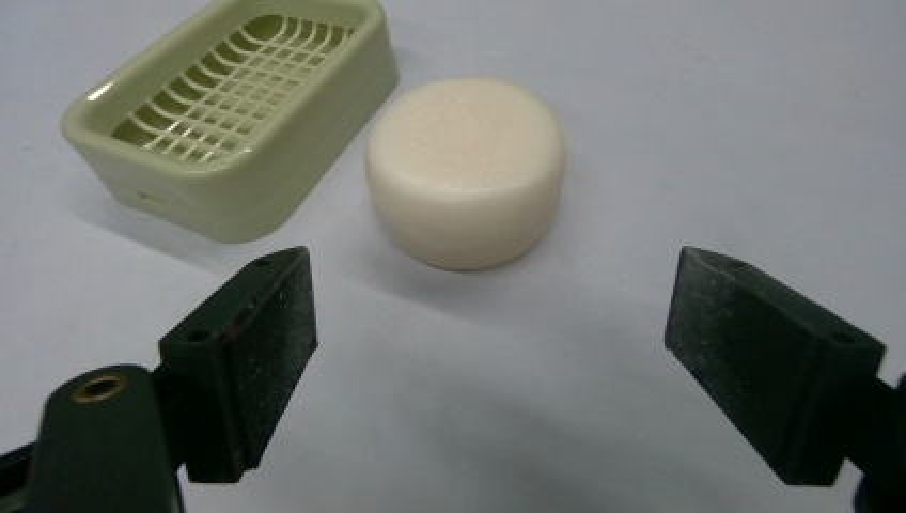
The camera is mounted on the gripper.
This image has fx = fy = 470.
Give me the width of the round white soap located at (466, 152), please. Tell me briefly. In reality, the round white soap located at (466, 152) is 5.9cm wide.
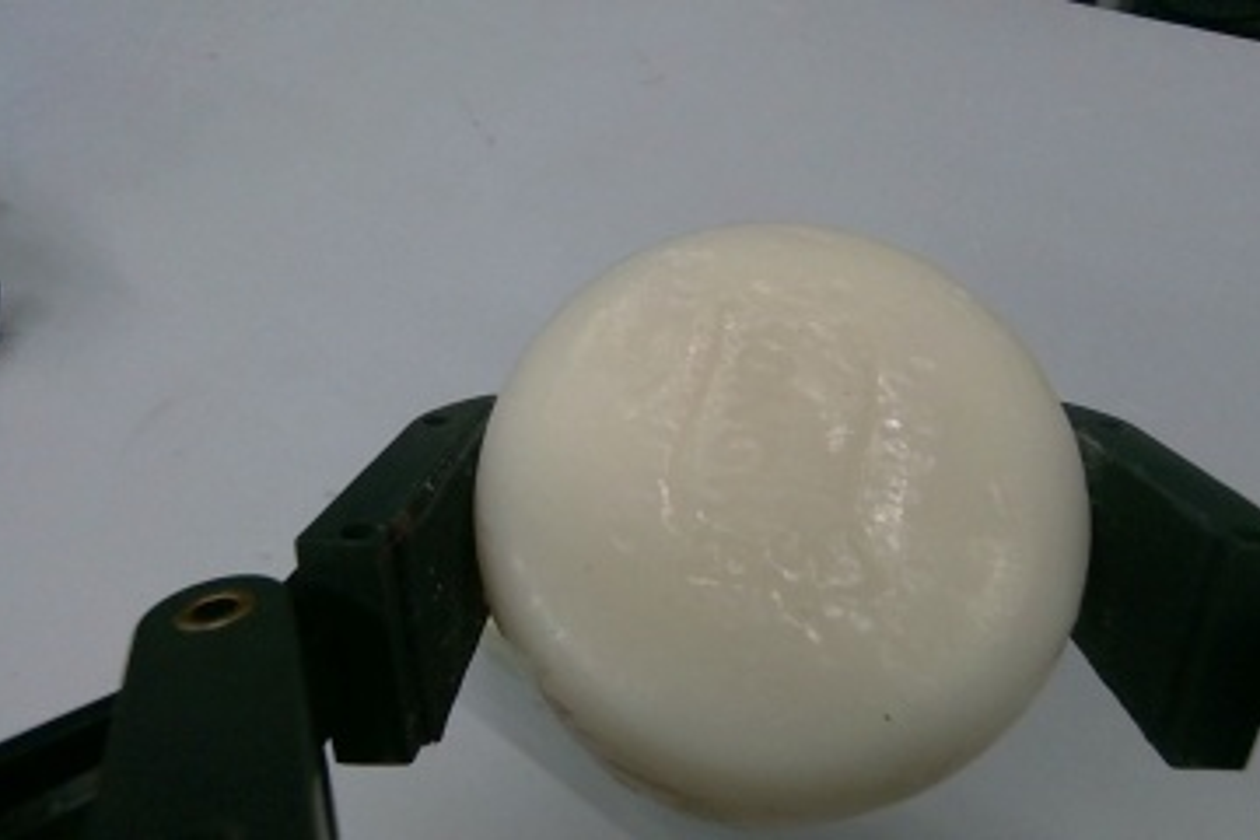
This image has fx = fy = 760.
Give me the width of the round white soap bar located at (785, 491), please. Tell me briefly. In reality, the round white soap bar located at (785, 491) is 6.0cm wide.
